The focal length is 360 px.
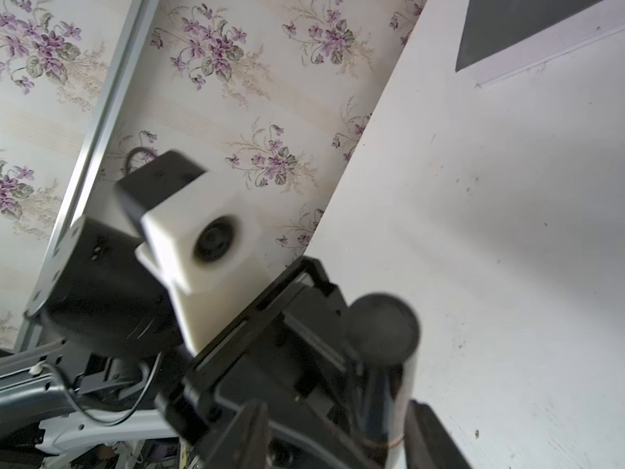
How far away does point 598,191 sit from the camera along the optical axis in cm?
29.4

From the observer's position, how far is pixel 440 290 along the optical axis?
407mm

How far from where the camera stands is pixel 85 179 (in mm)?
572

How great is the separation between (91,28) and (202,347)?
54.1 centimetres

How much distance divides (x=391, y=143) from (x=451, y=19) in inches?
7.73

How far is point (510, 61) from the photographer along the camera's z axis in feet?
1.265

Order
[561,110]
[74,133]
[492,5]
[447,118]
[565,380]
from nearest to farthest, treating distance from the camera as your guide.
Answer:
[565,380], [561,110], [492,5], [447,118], [74,133]

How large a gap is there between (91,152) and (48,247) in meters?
0.169

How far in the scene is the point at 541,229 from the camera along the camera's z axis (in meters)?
0.327

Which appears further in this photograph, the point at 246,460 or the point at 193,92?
the point at 193,92

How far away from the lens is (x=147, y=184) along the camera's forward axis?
13.5cm

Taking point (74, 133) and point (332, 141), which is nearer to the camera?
point (74, 133)

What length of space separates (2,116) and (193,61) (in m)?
0.279

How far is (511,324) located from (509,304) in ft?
0.056

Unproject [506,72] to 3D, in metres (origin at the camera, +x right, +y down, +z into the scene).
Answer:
(0.229, -0.177, 0.404)

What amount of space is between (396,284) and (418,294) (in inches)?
1.63

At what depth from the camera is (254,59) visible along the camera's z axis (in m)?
0.608

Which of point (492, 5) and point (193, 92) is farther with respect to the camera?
point (193, 92)

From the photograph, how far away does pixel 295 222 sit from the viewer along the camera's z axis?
2.465 feet

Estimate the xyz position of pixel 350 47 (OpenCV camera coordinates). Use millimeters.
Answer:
(73, -322, 646)

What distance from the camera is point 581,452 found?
0.258 m

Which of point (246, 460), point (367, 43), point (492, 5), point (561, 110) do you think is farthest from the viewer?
point (367, 43)

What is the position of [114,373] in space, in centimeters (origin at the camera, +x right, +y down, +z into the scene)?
(-13.8, 9.0, 26.4)
